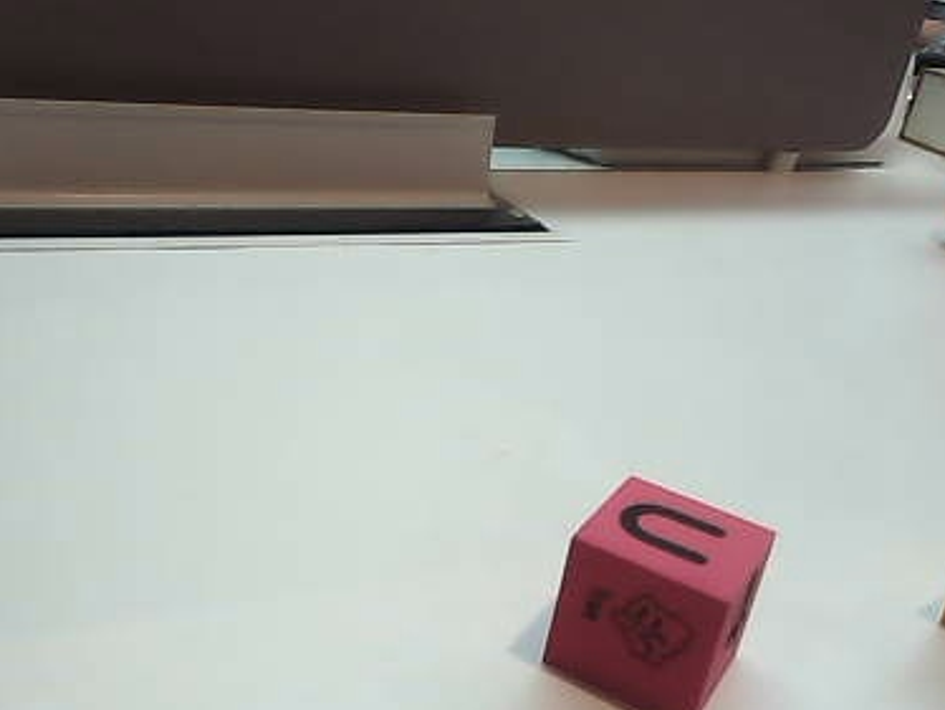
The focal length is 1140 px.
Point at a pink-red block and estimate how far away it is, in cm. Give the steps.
Location: (665, 569)
Edge pixels: (612, 698), (692, 499)
Size in pixels = √((692 - 612)² + (698 - 499)²) = 214 px
Real size ≈ 6.9 cm
Distance from the camera = focal length × real size / size in pixels = 1140 × 6.9 / 214 = 36.8 cm
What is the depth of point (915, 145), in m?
1.187
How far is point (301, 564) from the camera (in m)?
0.407
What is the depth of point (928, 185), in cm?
103.2
